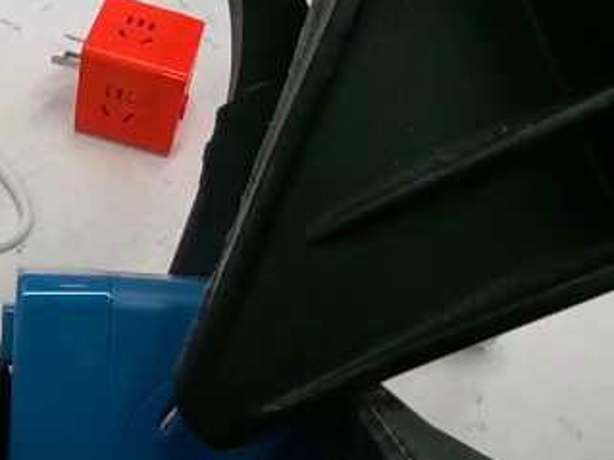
### What's the camera's distance to point 549,428 (metres)?
0.41

### Check: point 385,243 nearer than 0.2 m to camera?
yes

### What is the distance between the camera and point 326,285 (metres)?
0.12

### Taking depth into account, what's the distance between point 549,428 and point 47,176 (metres)?
0.30

### Distance of point 326,285 relative to point 385,243 (metres)?
0.01

### how far point 339,208 from point 495,332
I need it in metres.
0.03

### Could you check which is nearer to the camera, point 47,176 or point 339,208?
point 339,208

### depth from camera for point 476,95
I need it in metres.
0.12

